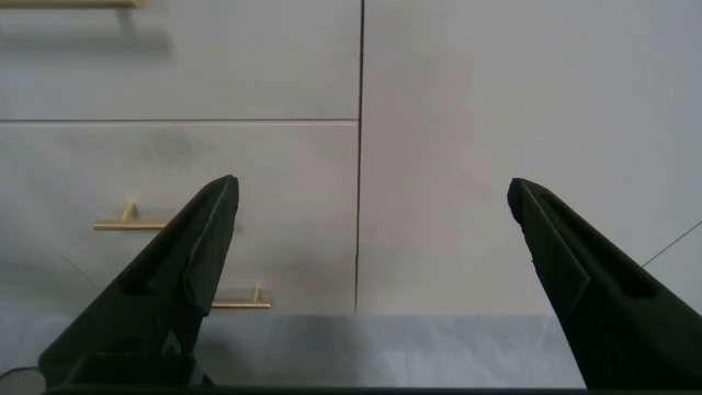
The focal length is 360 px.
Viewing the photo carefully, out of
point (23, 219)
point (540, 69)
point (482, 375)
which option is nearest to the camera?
point (540, 69)

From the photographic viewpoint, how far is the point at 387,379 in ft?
2.24

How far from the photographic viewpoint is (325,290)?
24.54 inches

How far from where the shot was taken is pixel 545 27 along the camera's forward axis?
0.881 feet

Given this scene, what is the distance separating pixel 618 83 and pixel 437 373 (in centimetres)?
58.7

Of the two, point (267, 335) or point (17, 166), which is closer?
point (17, 166)

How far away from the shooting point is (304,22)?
0.861 feet

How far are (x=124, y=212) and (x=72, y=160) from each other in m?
0.08

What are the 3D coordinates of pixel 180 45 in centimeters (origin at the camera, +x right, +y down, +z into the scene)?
(-12.9, -11.4, 27.2)

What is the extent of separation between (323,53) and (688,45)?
0.924ft

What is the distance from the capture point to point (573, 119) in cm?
34.5

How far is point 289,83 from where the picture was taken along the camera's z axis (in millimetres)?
305

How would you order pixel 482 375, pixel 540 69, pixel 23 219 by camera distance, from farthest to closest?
1. pixel 482 375
2. pixel 23 219
3. pixel 540 69

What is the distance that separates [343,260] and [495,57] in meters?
0.35

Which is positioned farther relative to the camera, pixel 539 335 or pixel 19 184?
pixel 539 335

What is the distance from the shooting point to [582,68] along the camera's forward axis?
296 mm

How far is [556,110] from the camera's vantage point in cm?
33.6

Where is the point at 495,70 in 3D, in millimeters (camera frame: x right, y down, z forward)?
(123, -105, 300)

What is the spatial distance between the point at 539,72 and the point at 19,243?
681mm

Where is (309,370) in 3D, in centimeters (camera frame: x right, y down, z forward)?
(-7.7, 34.5, 70.0)

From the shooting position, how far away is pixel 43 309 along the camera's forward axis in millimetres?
766

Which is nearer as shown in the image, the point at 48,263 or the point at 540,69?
the point at 540,69

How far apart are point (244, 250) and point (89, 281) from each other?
0.32 metres
